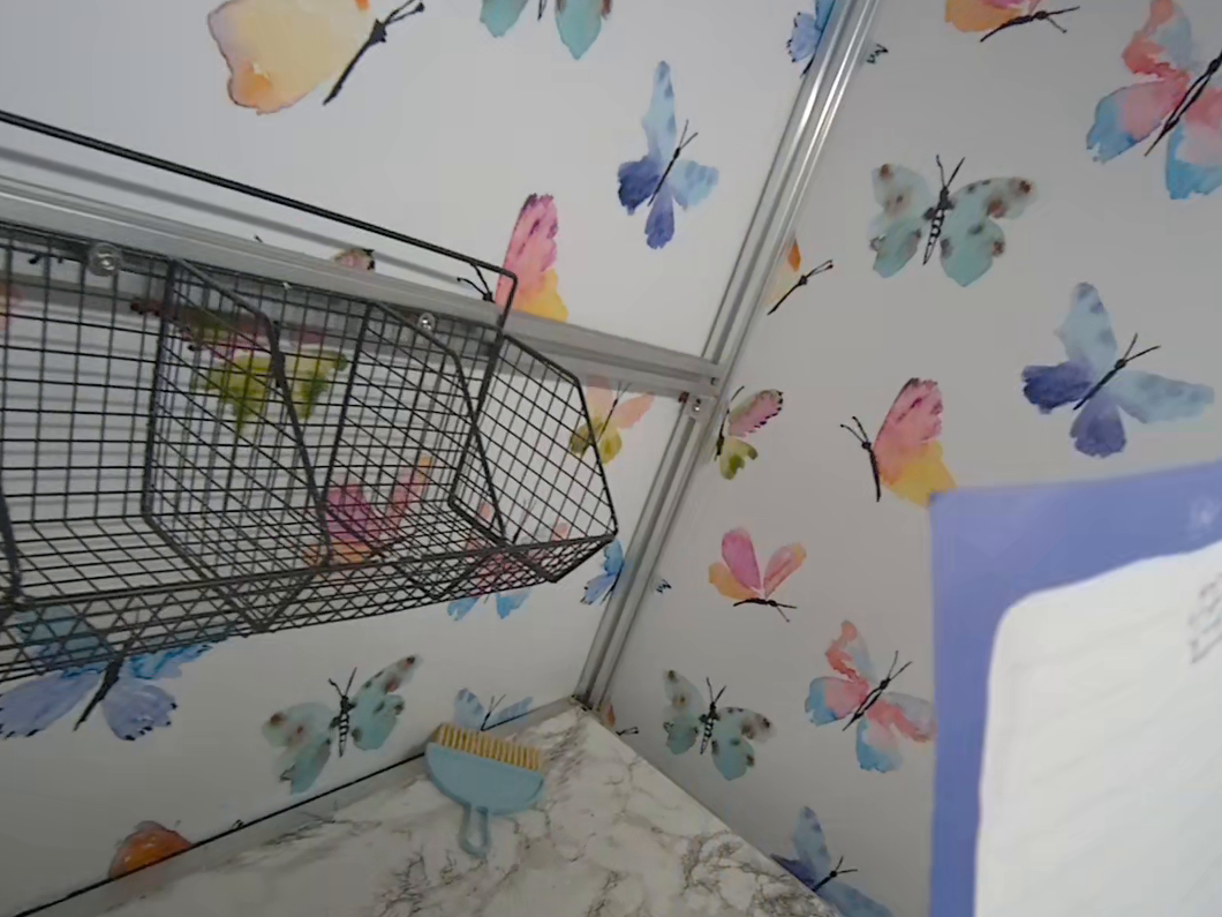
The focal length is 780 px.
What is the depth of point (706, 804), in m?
0.950
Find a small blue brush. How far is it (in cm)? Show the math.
Location: (482, 766)
Endpoints: (434, 736), (515, 812)
Apparent size = sqrt((515 - 434)^2 + (812 - 736)^2) = 111 px
Physical size: about 10.8 cm
Depth = focal length * physical size / apparent size = 780 * 10.8 / 111 = 75.9 cm
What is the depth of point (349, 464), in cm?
50.3
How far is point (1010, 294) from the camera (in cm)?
70.5
